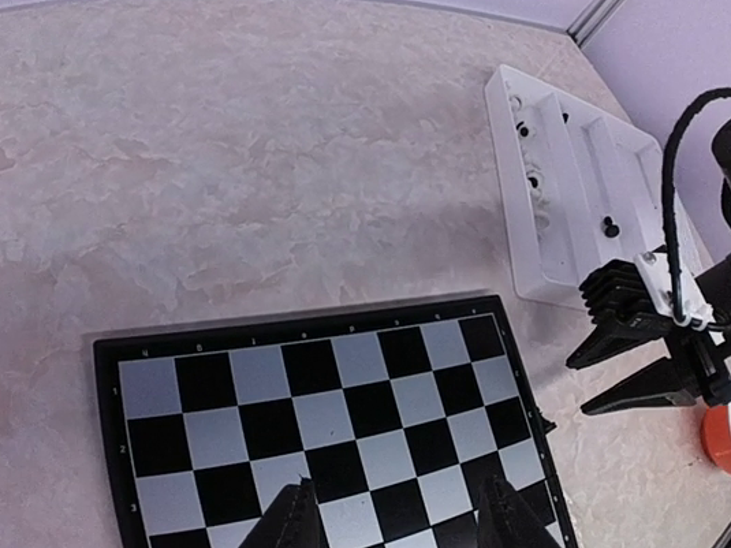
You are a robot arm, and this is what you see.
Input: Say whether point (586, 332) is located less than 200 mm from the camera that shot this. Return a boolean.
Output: false
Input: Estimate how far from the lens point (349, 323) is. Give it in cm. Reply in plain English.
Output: Relative to the camera, point (349, 323) sits at a depth of 30.4 cm.
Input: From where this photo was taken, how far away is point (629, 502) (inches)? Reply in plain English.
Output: Point (629, 502) is at a depth of 13.2 in.
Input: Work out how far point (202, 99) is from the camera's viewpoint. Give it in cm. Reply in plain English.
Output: Along the camera's viewing axis, point (202, 99) is 36.1 cm out.
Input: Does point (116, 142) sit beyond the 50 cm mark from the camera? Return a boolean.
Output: false
